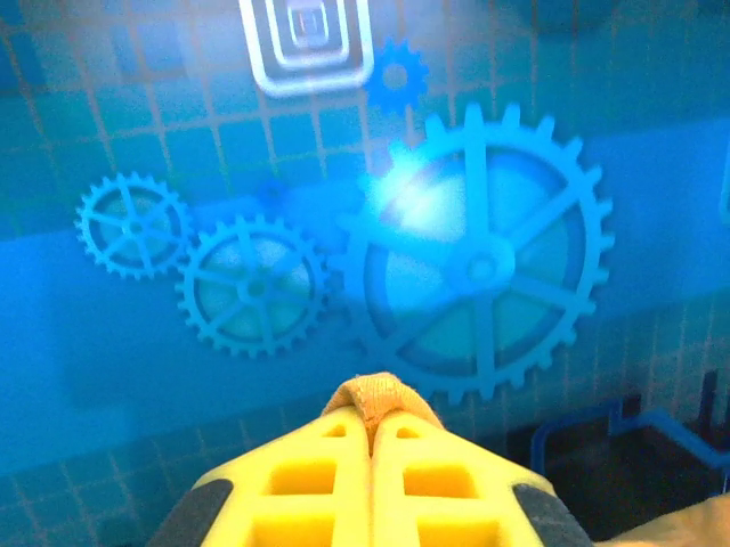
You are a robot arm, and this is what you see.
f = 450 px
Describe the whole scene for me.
A yellow gripper reaches in from the bottom, with a bit of tan, fabric-like material at its fingertips. Behind it is a blue surface printed with gears, grid lines and other light-blue graphics, with a bright glare on the largest gear. Part of another tan item shows in the bottom right corner.
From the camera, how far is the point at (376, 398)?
90 millimetres
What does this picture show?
A yellow gripper with something tan and fabric-like at its tips, over a blue surface decorated with gears.
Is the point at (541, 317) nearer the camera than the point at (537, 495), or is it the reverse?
The point at (537, 495)
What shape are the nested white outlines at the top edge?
Squares with rounded corners
